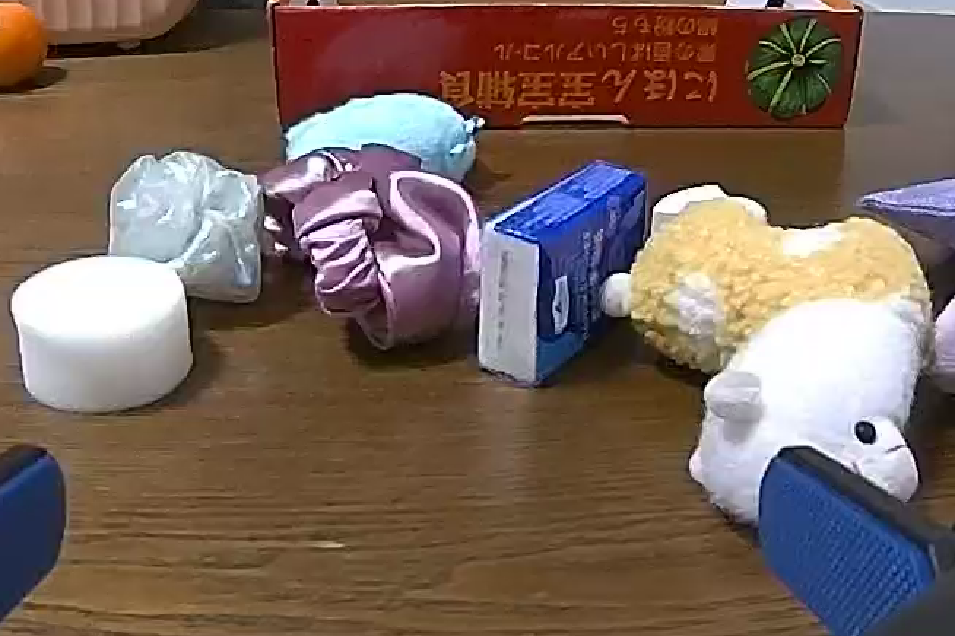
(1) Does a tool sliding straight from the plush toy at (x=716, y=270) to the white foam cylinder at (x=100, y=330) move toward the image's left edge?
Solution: yes
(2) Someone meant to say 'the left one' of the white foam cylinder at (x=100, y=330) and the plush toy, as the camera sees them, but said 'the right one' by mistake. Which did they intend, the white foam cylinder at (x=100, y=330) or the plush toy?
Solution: the white foam cylinder
